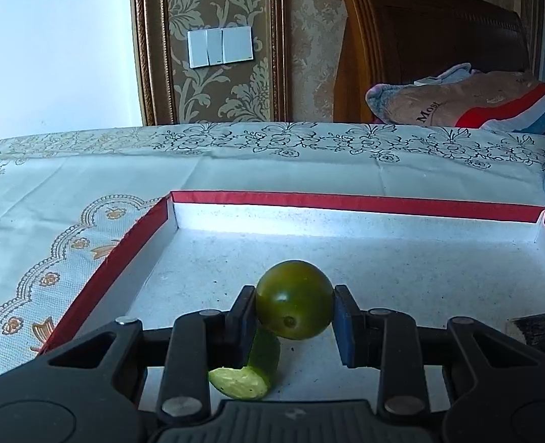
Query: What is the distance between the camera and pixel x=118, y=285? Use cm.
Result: ~23.1 cm
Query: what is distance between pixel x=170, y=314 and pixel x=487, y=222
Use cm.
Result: ~24.5 cm
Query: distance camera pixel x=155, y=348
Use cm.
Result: ~9.7 cm
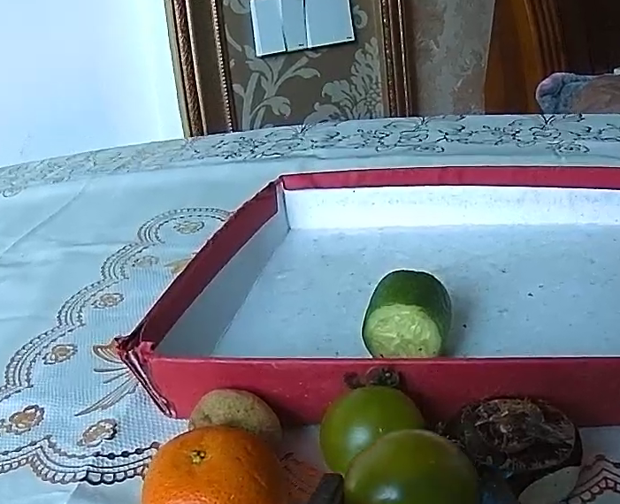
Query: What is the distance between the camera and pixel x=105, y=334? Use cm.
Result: ~32.5 cm
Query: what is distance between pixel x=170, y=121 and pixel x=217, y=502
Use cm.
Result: ~84.4 cm
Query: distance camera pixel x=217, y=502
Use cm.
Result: ~17.0 cm
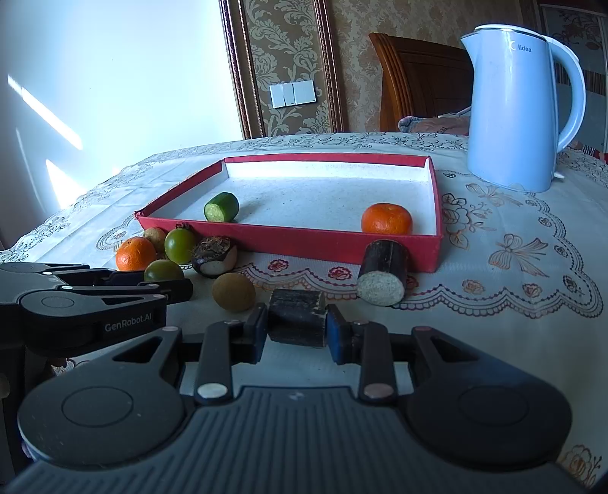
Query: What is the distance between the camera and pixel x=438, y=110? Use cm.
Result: ~115.3 cm
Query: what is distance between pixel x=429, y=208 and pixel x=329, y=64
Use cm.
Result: ~95.2 cm
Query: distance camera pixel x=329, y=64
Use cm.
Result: ~96.3 cm
